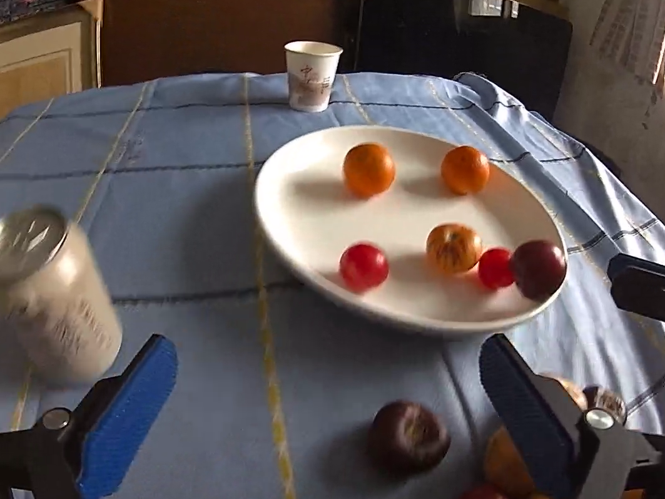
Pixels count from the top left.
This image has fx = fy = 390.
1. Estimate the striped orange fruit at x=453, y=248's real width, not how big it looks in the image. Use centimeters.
Just about 4.1 cm.
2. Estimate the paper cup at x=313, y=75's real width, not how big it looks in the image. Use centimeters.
Just about 6.1 cm.
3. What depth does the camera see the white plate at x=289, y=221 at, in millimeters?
Somewhere near 290 mm.
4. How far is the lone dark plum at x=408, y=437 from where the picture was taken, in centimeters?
About 16.8 cm from the camera.
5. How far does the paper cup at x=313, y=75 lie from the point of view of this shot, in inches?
18.0 in from the camera.
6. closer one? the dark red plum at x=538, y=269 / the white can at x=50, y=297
It looks like the white can is nearer.
